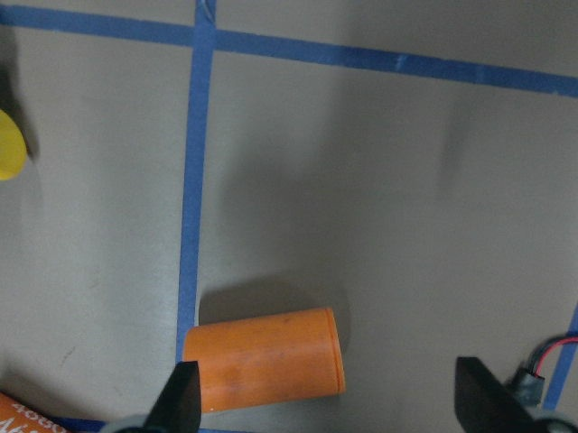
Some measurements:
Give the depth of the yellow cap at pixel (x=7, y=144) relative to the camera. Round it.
Approximately 20 cm
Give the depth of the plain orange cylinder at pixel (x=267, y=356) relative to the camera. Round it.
Approximately 22 cm
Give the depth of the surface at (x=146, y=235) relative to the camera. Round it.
Approximately 23 cm
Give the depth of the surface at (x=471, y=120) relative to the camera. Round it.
Approximately 22 cm
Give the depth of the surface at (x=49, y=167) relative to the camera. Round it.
Approximately 22 cm
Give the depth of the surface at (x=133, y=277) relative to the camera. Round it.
Approximately 24 cm
